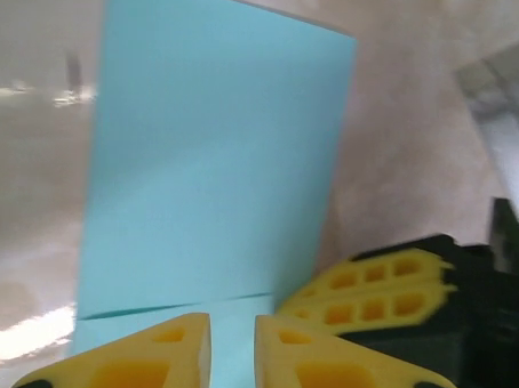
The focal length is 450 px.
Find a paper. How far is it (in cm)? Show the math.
Pixel: (223, 90)
Edges: (202, 301), (233, 0)
Span in pixels = sqrt((233 - 202)^2 + (301 - 0)^2) = 303 px
Actual span: about 9.6 cm
Distance from the camera = focal length * actual span / span in pixels = 450 * 9.6 / 303 = 14.3 cm
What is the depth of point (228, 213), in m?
0.149
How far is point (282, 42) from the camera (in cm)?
14.9
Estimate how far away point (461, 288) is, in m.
0.130
